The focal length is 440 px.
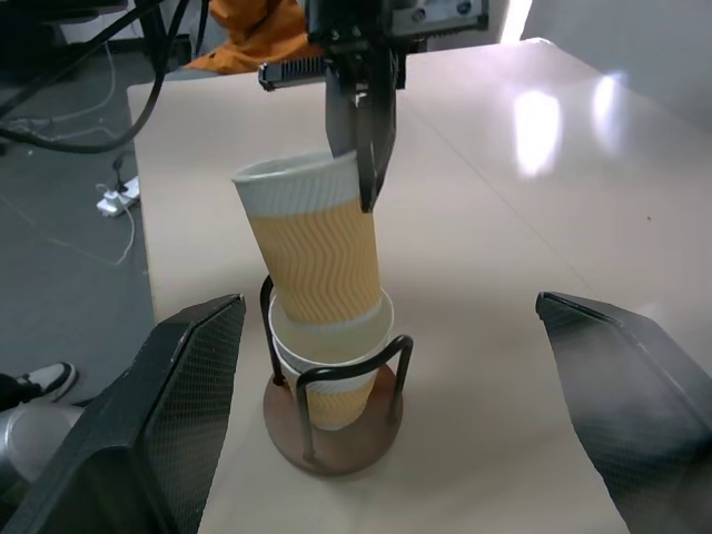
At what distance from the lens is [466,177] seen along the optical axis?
0.54m

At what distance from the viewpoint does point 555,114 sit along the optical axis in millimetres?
669

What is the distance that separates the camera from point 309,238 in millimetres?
202

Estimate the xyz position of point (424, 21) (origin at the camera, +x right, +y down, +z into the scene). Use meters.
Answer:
(0.030, -0.101, 0.179)

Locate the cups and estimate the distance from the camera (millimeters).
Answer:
(338, 411), 290 millimeters

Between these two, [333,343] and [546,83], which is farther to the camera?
[546,83]

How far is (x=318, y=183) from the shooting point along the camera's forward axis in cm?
18.7

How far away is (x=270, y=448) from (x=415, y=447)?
0.336 feet

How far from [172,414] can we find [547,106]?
759 mm

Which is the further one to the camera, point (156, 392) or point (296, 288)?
point (296, 288)

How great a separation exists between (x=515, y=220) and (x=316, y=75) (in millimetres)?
338

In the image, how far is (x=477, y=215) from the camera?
490mm

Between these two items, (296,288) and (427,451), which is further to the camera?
(427,451)

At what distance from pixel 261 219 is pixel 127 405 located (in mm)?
145

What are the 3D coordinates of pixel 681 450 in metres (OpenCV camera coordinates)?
(0.046, 0.026, 0.061)

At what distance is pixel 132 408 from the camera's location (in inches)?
2.38

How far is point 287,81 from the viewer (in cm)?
22.2

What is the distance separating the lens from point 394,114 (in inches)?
8.03
